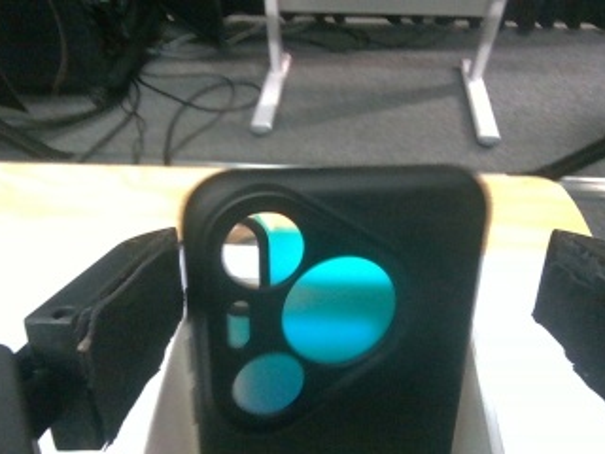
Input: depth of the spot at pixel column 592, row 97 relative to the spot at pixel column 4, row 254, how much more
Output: 3.9 ft farther.
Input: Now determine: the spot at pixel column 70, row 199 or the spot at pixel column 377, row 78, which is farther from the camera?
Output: The spot at pixel column 377, row 78 is more distant.
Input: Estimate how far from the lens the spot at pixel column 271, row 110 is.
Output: Somewhere near 4.6 ft.
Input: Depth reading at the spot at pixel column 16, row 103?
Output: I'd say 4.2 ft.
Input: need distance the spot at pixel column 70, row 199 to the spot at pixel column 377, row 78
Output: That's roughly 4.7 ft.
